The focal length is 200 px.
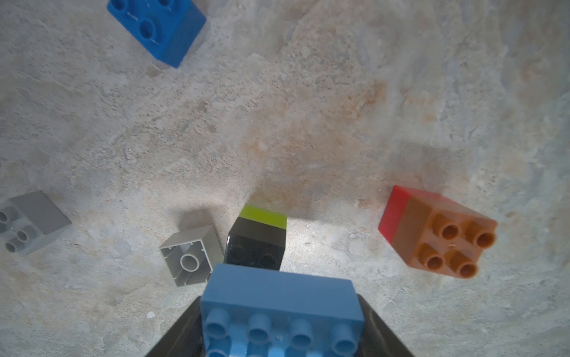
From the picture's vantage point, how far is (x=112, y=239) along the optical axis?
166mm

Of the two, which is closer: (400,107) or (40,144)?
(400,107)

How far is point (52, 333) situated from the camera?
205mm

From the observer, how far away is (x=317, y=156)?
0.134 m

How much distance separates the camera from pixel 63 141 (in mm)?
146

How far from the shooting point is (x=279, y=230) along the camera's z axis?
0.125 meters

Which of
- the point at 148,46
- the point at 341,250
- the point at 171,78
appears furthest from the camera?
the point at 341,250

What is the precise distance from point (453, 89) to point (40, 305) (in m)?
0.379

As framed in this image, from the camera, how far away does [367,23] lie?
0.112 meters

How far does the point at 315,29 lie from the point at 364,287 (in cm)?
17.0

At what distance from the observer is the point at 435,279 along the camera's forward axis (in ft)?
0.494

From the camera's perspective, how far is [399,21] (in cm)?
11.0

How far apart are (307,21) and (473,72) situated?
0.321 ft

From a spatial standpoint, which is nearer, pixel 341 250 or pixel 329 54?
pixel 329 54

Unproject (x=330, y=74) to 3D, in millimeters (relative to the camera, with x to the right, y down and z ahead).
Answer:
(33, -63, 120)

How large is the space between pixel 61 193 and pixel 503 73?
308 millimetres

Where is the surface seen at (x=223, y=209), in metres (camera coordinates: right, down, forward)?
(-0.039, 0.015, 0.150)
